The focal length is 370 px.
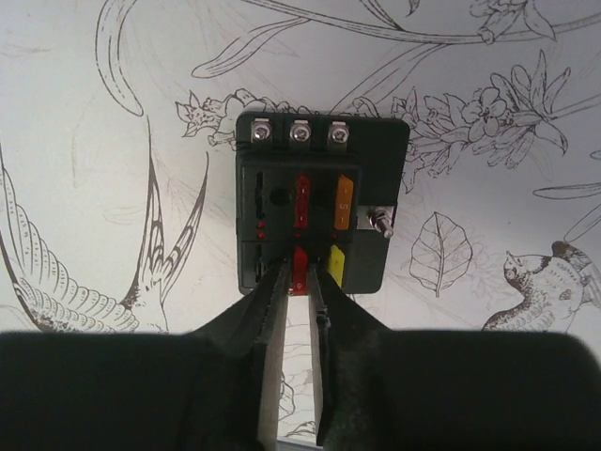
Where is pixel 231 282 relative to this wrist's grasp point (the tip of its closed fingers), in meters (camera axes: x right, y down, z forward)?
(-0.029, 0.009, 0.031)

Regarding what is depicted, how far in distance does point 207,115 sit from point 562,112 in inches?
5.97

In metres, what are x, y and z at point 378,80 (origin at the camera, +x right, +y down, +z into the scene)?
(0.030, -0.058, 0.145)

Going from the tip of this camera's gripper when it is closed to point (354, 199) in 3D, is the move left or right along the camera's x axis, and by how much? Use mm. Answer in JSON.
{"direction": "right", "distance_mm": 25}

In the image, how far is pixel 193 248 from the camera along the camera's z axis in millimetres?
170

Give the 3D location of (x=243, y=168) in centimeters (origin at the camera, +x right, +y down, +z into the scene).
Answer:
(-2.2, -2.1, 13.4)

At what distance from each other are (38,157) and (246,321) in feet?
0.392

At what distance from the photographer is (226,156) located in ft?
0.499

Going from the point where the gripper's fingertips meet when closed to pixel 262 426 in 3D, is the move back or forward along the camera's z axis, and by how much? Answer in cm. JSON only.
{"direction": "back", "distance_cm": 6.9}

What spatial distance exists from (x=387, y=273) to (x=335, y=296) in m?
0.089

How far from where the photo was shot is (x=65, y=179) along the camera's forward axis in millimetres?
149

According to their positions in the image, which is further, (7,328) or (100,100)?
(7,328)

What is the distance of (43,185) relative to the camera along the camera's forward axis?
0.490ft

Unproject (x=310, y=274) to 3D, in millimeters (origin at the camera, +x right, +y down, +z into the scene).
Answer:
(3, 18, 139)

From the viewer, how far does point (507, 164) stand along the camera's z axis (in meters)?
0.168

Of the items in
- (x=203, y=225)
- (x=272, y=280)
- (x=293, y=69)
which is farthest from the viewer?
(x=203, y=225)

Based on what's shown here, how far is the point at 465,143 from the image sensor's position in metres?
0.161

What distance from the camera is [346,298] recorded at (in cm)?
10.4

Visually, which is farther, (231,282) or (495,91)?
(231,282)

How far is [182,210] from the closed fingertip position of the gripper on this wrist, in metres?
0.055

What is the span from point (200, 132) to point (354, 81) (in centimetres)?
6.4

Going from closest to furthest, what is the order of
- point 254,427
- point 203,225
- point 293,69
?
1. point 254,427
2. point 293,69
3. point 203,225

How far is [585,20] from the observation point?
144 millimetres

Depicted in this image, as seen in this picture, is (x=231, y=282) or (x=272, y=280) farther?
(x=231, y=282)

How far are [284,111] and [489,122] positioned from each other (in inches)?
3.49

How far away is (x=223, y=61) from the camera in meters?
0.136

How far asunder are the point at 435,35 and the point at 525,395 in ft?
0.470
